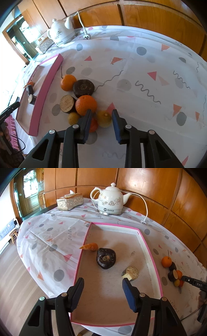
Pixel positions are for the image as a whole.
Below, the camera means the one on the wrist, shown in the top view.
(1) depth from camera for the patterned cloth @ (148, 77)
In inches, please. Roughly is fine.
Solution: About 6 in from the camera.
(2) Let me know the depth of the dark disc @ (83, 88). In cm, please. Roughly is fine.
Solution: Depth: 15 cm.
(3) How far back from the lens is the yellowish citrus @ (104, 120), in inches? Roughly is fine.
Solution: I'd estimate 5 in.
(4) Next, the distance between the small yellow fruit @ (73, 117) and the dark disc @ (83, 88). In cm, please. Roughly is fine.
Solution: I'd say 6 cm.
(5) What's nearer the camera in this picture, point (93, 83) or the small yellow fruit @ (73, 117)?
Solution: Looks like the small yellow fruit @ (73, 117).
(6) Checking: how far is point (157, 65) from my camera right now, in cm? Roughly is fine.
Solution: I'd say 16 cm.
